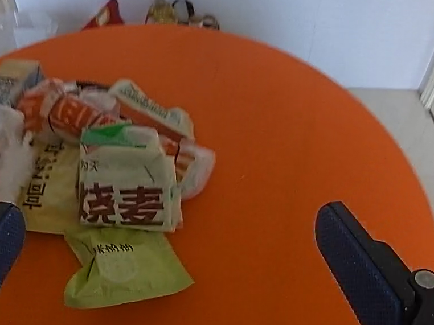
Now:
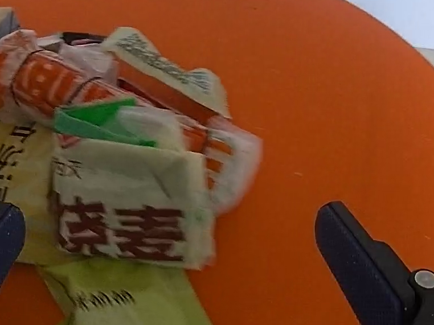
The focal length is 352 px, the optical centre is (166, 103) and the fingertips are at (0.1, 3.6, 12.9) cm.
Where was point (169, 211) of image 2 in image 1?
[153, 190]
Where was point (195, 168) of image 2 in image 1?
[169, 162]
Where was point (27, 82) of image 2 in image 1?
[60, 114]
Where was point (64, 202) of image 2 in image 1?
[87, 187]
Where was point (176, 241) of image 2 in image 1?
[158, 210]
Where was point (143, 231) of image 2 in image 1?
[137, 204]
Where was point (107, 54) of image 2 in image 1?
[113, 97]
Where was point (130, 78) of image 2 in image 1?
[127, 113]
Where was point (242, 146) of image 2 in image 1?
[201, 155]
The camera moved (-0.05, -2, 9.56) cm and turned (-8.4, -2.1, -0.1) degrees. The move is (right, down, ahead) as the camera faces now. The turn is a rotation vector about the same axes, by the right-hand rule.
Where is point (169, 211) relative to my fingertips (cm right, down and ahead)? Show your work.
In image 1: (153, 190)
Lens distortion: small
Corrected for the turn = (153, 190) rotated by (8.4, 2.1, 0.1) degrees = (166, 137)
Shift in y = 137 − 211 = -74 px
Pixels from centre = 137 − 103 = 34 px
Depth = (focal length × move down − pixels from centre × move ahead) ÷ shift = (352 × (-2) − 34 × 9.56) ÷ (-74) = (-704 − 325.04) ÷ (-74) = -1029.04 ÷ (-74) = 13.9 cm
Right of the camera = (x − centre x) × depth ÷ focal length = (169 − 166) × 13.9 ÷ 352 = 0.1 cm
Down from the camera = (y − centre y) × depth ÷ focal length = (211 − 103) × 13.9 ÷ 352 = 4.3 cm
Offset = (right, down, depth) − fingertips = (0.1, 4.3, 13.9) − (0.1, 3.6, 12.9) = (0.0, 0.7, 1.0) cm
Is that point where the fingertips would close? maybe
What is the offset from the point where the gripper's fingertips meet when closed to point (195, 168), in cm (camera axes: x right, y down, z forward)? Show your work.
In image 1: (169, 162)
Lens distortion: small
Corrected for the turn = (169, 162) rotated by (8.4, 2.1, 0.1) degrees = (182, 110)
Shift in y = 110 − 168 = -58 px
Pixels from centre = 110 − 103 = 7 px
Depth = (focal length × move down − pixels from centre × move ahead) ÷ shift = (352 × (-2) − 7 × 9.56) ÷ (-58) = (-704 − 66.92) ÷ (-58) = -770.92 ÷ (-58) = 13.3 cm
Right of the camera = (x − centre x) × depth ÷ focal length = (195 − 166) × 13.3 ÷ 352 = 1.1 cm
Down from the camera = (y − centre y) × depth ÷ focal length = (168 − 103) × 13.3 ÷ 352 = 2.5 cm
Offset = (right, down, depth) − fingertips = (1.1, 2.5, 13.3) − (0.1, 3.6, 12.9) = (1.0, -1.1, 0.4) cm
Is that point where the fingertips would close? maybe
